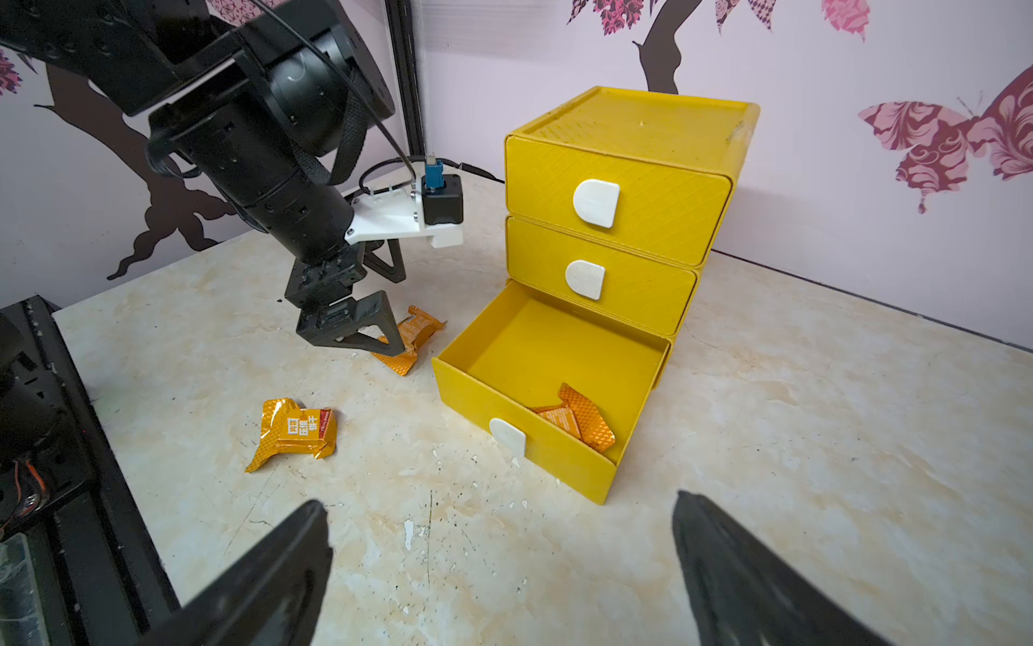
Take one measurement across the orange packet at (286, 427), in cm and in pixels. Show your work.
True size ≈ 5.5 cm
Endpoints: (281, 399), (292, 453)
Apparent size = sqrt((292 - 281)^2 + (453 - 399)^2) = 55 px
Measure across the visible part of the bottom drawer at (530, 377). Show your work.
True size ≈ 20.5 cm
Endpoints: (451, 343), (636, 423)
Apparent size = sqrt((636 - 451)^2 + (423 - 343)^2) = 202 px
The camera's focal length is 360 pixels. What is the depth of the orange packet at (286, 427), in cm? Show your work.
Distance from the camera = focal length * true size / apparent size = 360 * 5.5 / 55 = 36.0 cm
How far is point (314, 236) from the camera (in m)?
0.27
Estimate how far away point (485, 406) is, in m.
0.34
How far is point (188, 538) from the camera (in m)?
0.30
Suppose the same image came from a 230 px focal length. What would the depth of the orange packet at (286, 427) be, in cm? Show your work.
Distance from the camera = focal length * true size / apparent size = 230 * 5.5 / 55 = 23.0 cm
